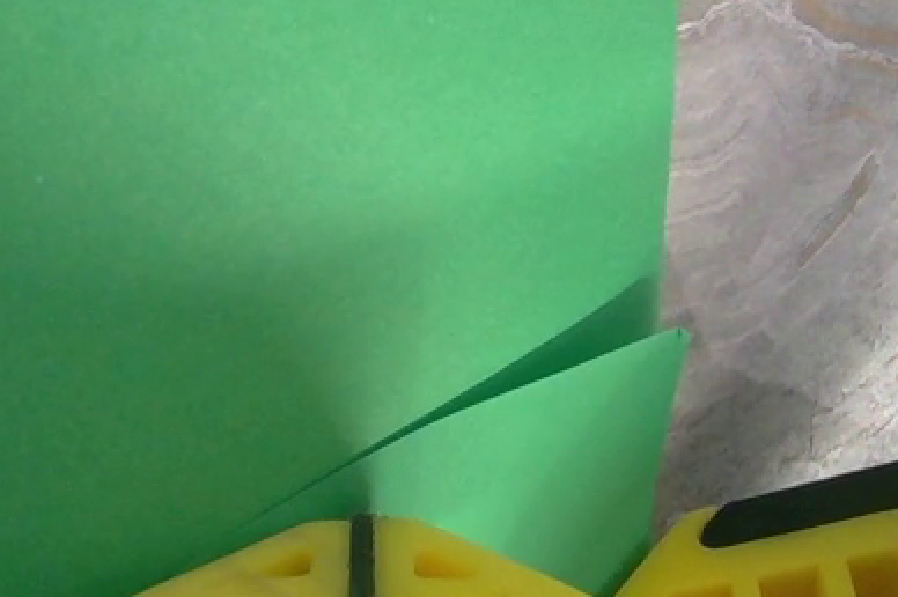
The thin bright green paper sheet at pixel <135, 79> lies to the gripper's left.
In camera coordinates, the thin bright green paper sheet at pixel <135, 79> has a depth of 6.5 cm.
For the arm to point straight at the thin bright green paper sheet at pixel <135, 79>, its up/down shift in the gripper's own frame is 5.4 cm up.
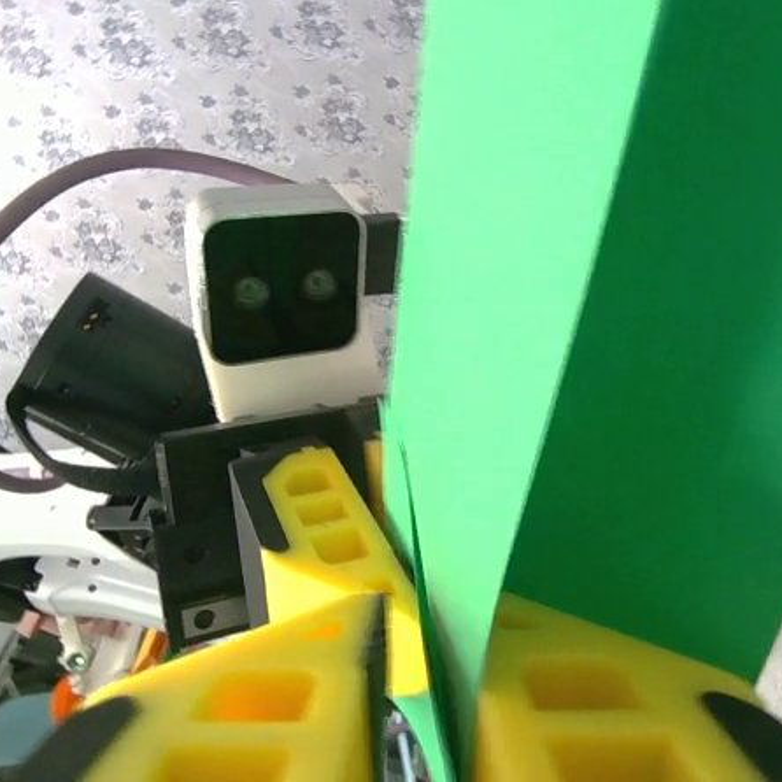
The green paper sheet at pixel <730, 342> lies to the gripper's right.
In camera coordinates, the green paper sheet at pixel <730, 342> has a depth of 6.9 cm.
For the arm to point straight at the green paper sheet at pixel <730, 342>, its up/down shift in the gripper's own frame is 4.4 cm up.
